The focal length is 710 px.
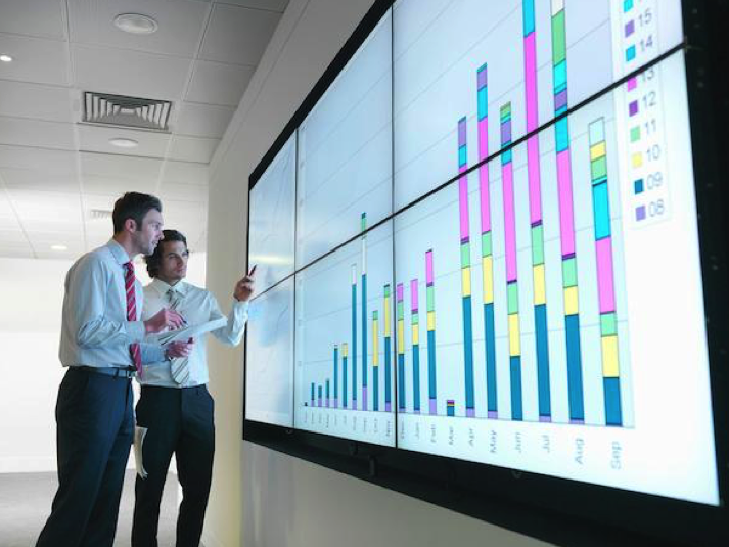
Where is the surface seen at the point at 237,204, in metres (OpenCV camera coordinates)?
(-0.66, -0.36, 3.73)

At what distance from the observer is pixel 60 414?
2.26m

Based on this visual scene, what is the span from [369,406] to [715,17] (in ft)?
3.91

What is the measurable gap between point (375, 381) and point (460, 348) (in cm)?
45

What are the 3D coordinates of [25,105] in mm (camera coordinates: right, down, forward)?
(-1823, -900, 3827)

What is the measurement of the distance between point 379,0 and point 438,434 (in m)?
1.07

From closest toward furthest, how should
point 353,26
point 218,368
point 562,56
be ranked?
1. point 562,56
2. point 353,26
3. point 218,368

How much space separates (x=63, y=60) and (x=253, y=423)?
1.90 m

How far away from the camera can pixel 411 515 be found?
1484 millimetres

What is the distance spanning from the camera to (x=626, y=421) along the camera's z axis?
90cm

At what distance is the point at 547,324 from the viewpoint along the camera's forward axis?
1072 millimetres

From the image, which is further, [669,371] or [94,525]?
[94,525]

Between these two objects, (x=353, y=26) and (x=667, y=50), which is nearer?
(x=667, y=50)

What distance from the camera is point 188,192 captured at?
5488 millimetres

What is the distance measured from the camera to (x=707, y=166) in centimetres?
78

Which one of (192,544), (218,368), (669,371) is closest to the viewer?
(669,371)

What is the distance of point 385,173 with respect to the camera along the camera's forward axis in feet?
5.58

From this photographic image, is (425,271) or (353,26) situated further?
(353,26)

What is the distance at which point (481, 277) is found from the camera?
1248 millimetres

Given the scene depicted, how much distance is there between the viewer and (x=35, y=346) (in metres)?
8.67

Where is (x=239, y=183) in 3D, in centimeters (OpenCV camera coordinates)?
(-65, -47, 372)

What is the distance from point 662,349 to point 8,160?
15.7 ft

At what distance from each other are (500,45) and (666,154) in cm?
48
